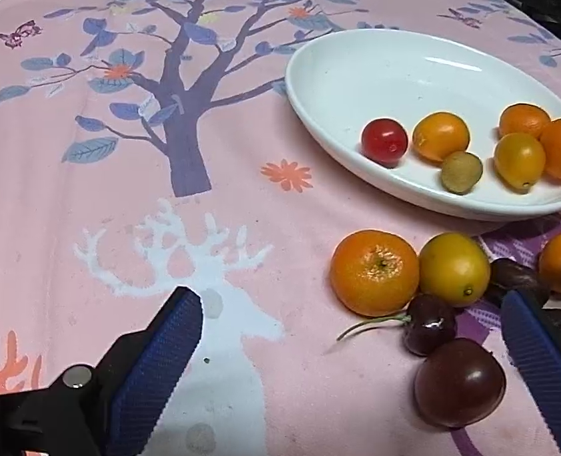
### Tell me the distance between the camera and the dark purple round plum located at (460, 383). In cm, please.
Roughly 13.9 cm

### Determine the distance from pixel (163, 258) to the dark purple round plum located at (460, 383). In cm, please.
Roughly 15.4 cm

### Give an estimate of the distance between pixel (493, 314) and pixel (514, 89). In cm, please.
Roughly 25.6 cm

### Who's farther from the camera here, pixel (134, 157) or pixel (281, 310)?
Pixel (134, 157)

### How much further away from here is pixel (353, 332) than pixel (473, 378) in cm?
Roughly 5.2 cm

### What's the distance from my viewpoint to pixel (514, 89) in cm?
Roughly 33.7 cm

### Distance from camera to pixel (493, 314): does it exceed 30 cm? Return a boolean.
False

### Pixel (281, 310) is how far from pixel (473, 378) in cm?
Roughly 9.5 cm

